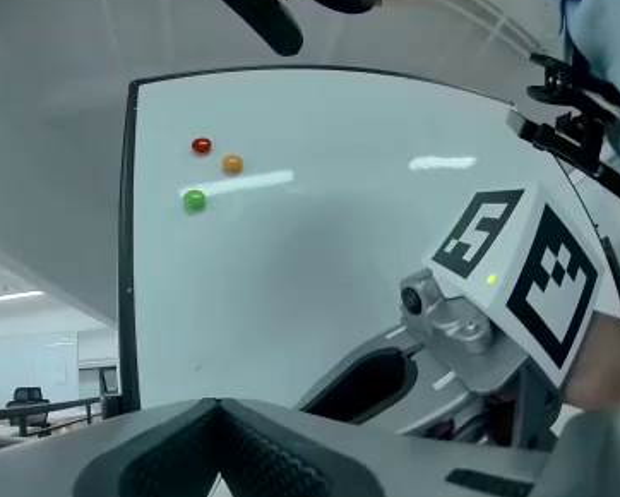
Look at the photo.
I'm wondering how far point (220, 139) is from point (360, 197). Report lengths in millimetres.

224 millimetres

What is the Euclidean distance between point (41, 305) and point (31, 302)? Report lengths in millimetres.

220 millimetres

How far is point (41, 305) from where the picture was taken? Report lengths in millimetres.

3062 millimetres

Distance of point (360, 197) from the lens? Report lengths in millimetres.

379 millimetres

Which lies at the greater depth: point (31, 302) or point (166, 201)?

Point (31, 302)

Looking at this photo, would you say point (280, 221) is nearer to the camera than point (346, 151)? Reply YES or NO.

YES

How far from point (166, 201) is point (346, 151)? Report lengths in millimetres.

284 millimetres

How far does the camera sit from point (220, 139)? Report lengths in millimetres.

369 millimetres

